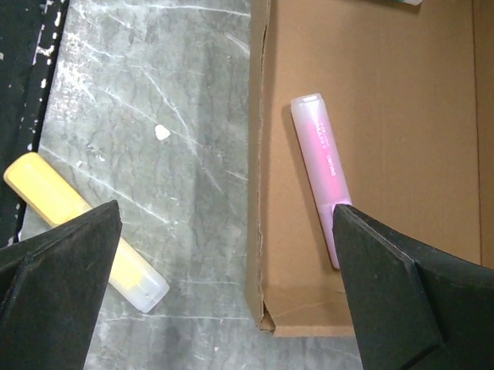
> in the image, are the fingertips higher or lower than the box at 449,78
lower
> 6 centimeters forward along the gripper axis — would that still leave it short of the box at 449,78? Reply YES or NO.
YES
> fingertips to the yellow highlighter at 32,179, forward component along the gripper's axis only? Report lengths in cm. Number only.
4.9
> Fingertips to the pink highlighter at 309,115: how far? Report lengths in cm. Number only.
11.9
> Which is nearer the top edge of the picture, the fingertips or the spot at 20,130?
the spot at 20,130
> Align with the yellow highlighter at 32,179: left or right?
left
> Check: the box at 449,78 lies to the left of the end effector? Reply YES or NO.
NO
